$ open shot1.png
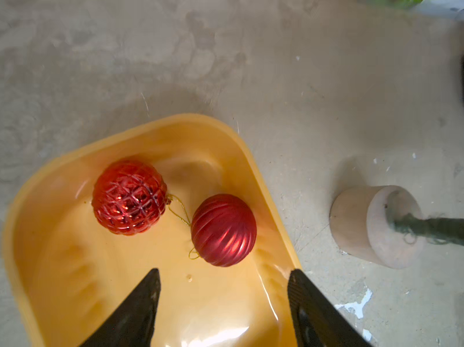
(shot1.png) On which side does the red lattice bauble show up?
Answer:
left
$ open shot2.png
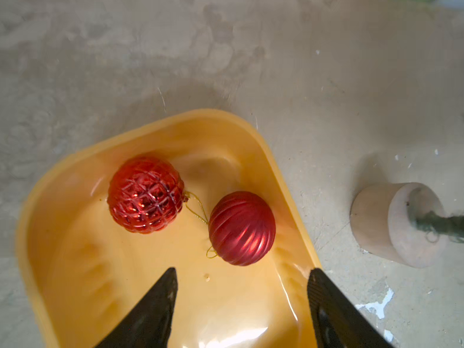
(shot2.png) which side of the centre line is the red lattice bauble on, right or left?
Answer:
left
